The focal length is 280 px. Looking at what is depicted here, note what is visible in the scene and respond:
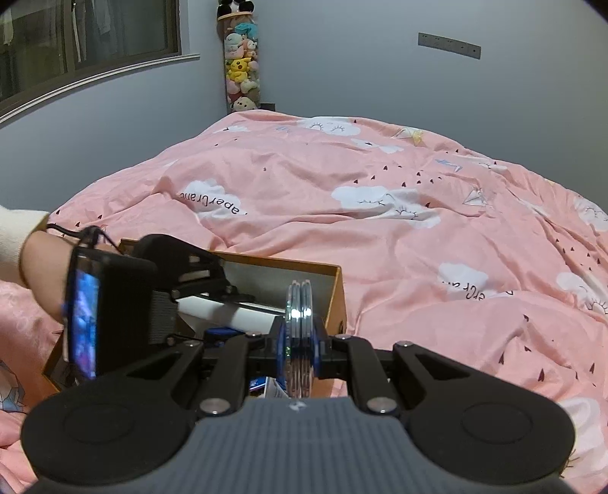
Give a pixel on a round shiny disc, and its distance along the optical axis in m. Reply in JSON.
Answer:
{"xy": [295, 334], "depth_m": 0.112}

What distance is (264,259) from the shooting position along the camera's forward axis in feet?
0.850

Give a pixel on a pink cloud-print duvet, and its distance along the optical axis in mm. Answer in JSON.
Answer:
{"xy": [380, 212], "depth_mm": 533}

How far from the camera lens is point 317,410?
0.055 metres

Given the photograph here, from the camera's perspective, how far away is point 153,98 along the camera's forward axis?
1369 millimetres

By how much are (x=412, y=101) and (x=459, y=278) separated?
5.281ft

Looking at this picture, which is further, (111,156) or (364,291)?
(111,156)

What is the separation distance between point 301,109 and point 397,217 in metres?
1.704

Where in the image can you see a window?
[87,34]

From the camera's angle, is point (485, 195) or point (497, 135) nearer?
point (485, 195)

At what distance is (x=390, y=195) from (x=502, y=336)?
392 mm

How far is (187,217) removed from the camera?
50.4cm

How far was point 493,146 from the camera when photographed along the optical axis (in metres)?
1.461

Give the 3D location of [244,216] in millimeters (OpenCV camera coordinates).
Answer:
(-106, -74, 525)

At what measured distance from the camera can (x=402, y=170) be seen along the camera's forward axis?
623 millimetres

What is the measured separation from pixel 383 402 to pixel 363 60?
1.992 m

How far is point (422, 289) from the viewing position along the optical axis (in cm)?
38.7

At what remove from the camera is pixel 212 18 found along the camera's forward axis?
1.426m

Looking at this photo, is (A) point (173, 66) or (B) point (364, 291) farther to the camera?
(A) point (173, 66)

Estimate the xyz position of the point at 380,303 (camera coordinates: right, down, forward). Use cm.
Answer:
(10.5, 6.3, 36.6)
